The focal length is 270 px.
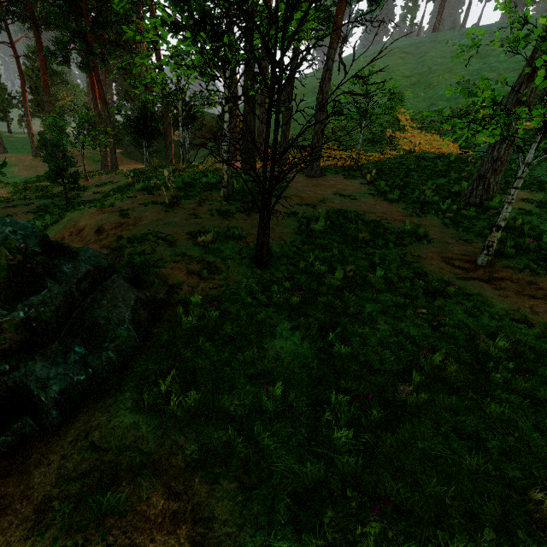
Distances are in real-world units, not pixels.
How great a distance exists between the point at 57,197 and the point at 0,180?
54.9 feet

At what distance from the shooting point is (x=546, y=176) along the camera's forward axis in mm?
13547

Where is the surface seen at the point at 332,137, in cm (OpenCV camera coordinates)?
(650, -1491, 2992)

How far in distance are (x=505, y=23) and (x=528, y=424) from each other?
7927 cm

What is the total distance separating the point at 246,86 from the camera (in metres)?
16.1

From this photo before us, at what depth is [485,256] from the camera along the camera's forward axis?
21.3ft

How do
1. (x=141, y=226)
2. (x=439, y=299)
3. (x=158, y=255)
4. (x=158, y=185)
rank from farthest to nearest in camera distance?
1. (x=158, y=185)
2. (x=141, y=226)
3. (x=158, y=255)
4. (x=439, y=299)

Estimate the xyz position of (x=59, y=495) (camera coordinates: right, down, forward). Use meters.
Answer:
(-1.89, 1.95, 2.41)

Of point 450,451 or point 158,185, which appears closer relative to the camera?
point 450,451

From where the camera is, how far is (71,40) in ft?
74.9

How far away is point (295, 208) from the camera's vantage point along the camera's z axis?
9820 millimetres

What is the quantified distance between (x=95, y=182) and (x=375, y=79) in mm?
42834

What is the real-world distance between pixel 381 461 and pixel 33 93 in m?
64.5

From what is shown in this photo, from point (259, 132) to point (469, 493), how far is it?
28577mm

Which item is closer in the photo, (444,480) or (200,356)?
(444,480)

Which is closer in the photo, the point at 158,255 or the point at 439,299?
the point at 439,299

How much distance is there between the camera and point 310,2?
3.49 m

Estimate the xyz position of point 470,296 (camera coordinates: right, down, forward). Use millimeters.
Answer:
(3846, 442, 5340)

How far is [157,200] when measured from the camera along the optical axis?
976 centimetres

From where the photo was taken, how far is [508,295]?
5.47 metres

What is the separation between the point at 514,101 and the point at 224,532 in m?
13.5

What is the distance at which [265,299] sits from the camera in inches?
191

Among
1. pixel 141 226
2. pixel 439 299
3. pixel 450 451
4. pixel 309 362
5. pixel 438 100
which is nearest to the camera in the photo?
pixel 450 451
